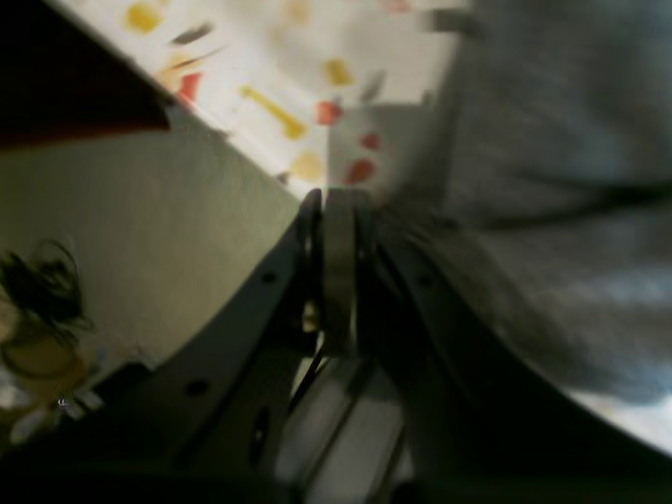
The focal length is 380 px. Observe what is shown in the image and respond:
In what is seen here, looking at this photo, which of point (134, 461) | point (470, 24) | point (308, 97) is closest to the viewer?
point (134, 461)

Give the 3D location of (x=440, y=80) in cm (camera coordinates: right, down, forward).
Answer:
(3.2, -5.2, 11.6)

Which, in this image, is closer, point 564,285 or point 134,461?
point 134,461

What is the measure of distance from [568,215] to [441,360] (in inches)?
2.89

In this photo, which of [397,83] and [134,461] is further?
[397,83]

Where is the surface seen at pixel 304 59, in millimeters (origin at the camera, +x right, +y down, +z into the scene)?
(-11, -65, 131)

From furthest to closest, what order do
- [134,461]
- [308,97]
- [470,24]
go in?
[308,97] > [470,24] > [134,461]

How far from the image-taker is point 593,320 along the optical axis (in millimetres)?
111

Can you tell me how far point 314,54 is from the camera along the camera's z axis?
0.129 metres

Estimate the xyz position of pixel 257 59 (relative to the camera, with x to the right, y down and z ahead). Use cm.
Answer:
(-2.8, -6.8, 13.6)

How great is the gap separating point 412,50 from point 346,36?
22 mm

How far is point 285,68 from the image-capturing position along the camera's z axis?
134 millimetres

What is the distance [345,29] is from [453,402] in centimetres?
11.4

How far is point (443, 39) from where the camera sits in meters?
0.112

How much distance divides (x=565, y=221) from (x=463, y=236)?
0.029 m

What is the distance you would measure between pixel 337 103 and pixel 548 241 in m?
0.081

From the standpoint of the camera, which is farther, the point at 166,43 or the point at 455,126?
the point at 166,43

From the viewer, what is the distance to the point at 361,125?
131 millimetres

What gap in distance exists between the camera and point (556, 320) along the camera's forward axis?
0.114m

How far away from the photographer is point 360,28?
0.395 feet

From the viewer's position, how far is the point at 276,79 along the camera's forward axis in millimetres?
136

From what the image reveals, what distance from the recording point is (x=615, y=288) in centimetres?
10.8

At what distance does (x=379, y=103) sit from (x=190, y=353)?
9.8 centimetres
